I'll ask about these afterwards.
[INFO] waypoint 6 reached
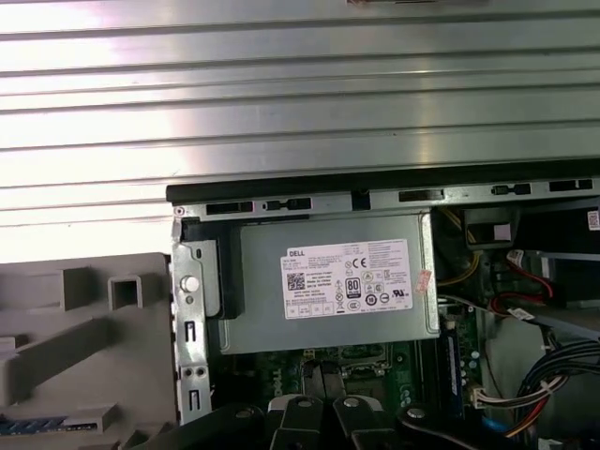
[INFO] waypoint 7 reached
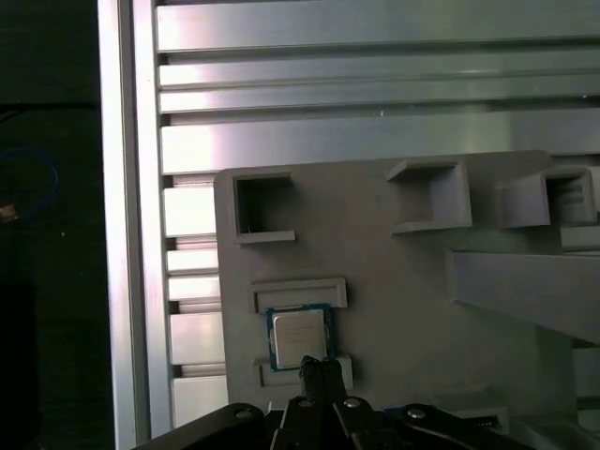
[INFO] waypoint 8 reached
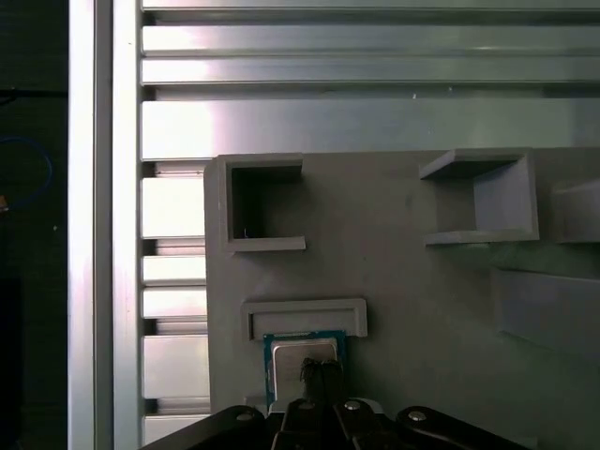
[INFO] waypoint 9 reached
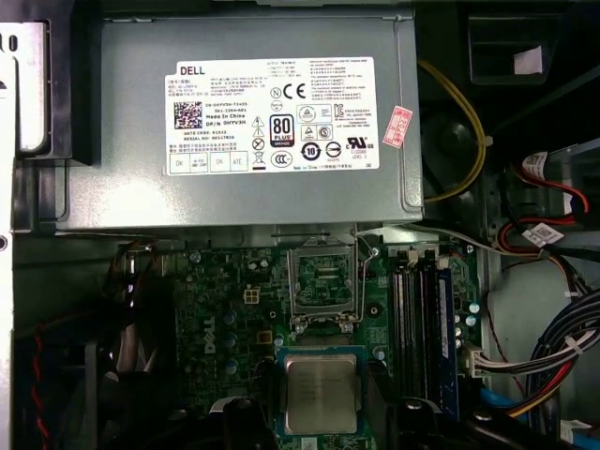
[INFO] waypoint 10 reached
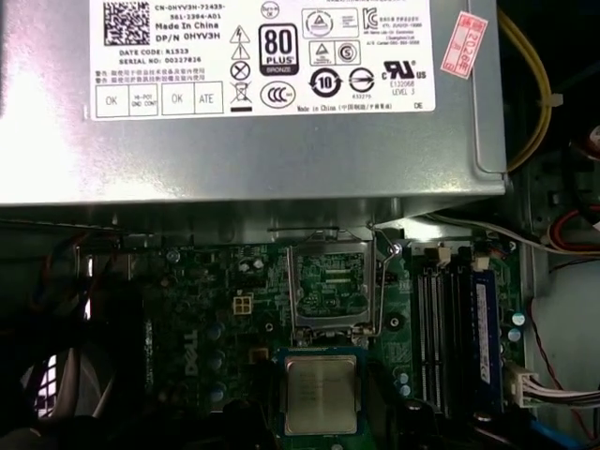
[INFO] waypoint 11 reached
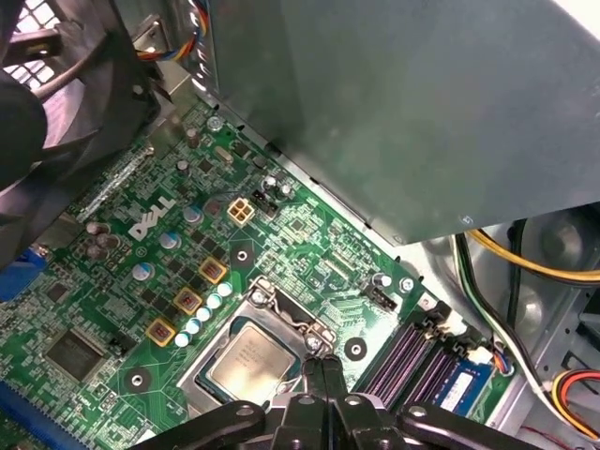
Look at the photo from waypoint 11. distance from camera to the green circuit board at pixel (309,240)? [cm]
19 centimetres
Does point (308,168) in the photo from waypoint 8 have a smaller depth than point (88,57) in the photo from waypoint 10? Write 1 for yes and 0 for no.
0
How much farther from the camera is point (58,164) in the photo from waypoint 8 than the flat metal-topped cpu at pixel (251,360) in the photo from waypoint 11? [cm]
86 centimetres
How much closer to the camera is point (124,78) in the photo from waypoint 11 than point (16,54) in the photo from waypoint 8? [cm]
93 centimetres
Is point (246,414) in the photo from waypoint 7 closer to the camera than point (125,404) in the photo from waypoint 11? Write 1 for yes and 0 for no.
1
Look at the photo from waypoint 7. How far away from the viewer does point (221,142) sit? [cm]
24 centimetres
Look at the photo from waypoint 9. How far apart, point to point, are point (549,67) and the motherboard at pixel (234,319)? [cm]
23 centimetres
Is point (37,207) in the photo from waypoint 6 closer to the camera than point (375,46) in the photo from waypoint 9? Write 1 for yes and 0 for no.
0
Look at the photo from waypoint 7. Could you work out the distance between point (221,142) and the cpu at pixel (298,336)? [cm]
13 centimetres
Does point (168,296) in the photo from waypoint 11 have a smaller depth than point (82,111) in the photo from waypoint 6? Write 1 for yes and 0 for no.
1
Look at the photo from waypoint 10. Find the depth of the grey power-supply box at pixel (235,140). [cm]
8 centimetres
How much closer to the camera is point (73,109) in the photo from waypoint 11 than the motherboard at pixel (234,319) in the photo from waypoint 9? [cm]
15 centimetres
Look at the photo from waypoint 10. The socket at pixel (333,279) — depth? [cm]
22 centimetres
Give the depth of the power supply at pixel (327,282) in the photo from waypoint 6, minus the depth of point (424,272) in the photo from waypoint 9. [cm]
-5 centimetres
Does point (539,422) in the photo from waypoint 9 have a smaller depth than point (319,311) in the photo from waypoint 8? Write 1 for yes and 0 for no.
0
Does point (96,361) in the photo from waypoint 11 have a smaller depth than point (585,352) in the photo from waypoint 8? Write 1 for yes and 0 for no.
0
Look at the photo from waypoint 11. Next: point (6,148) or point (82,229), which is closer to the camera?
point (6,148)
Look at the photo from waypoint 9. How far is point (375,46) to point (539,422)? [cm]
24 centimetres
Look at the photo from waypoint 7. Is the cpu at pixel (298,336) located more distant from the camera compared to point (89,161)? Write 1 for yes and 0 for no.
0
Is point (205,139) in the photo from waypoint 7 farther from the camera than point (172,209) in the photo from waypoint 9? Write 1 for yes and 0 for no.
1
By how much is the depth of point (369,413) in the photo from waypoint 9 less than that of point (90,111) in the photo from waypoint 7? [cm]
95 centimetres
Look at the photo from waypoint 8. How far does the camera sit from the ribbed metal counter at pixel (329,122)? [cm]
19 centimetres
